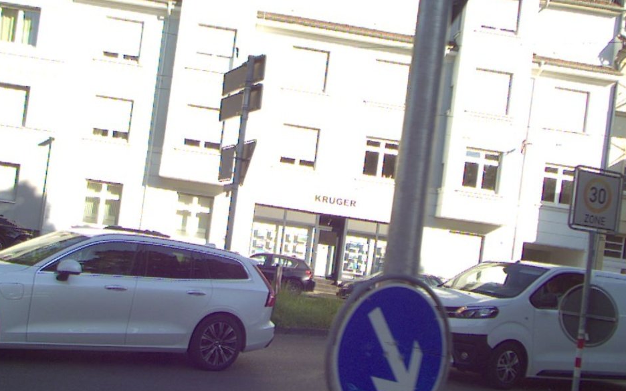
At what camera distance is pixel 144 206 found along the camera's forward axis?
26755 millimetres

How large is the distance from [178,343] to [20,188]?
70.3ft

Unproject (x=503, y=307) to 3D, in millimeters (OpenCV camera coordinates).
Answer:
(2650, 1527, 9439)

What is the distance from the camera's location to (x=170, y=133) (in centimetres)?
2633

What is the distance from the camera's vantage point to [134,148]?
88.3ft

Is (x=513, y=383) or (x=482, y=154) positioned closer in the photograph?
(x=513, y=383)

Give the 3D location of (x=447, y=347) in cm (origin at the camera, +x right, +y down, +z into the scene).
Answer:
(58, 64, 289)

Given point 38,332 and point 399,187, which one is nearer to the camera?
point 38,332

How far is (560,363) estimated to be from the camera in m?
9.83

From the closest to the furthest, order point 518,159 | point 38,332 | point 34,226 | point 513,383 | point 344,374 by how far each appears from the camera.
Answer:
1. point 38,332
2. point 344,374
3. point 513,383
4. point 34,226
5. point 518,159

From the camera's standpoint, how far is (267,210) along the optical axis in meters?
27.7

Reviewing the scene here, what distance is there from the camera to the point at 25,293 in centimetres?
625

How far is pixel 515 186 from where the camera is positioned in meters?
28.3

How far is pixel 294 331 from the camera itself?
39.6 feet

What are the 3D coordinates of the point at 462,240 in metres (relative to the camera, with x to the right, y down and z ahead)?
(6.32, 1.92, 28.89)

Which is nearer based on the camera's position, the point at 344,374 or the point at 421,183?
the point at 344,374

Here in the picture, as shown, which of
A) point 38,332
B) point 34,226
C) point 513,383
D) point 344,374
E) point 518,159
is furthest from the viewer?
point 518,159

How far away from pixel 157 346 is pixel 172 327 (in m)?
0.26

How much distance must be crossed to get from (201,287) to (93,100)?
21401mm

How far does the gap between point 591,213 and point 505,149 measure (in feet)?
70.6

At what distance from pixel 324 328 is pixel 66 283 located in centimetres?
697

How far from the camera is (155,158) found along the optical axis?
2702 cm

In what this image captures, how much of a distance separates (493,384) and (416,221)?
1934cm
